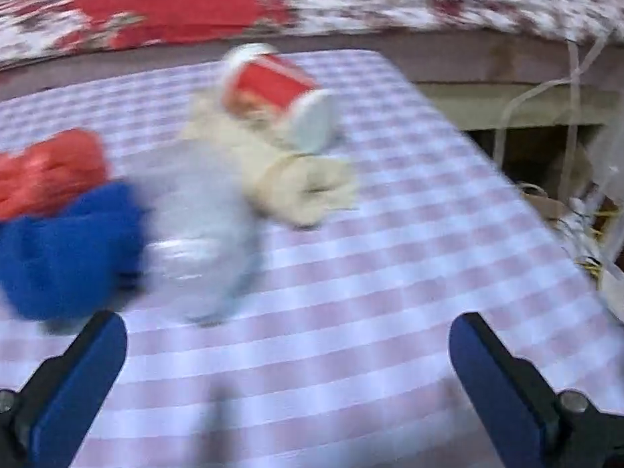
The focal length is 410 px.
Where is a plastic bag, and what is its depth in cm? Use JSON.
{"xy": [201, 256], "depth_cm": 18.7}
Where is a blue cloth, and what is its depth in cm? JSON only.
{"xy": [63, 265], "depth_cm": 17.9}
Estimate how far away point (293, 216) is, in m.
0.247
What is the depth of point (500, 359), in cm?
8.2
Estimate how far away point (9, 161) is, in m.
0.221
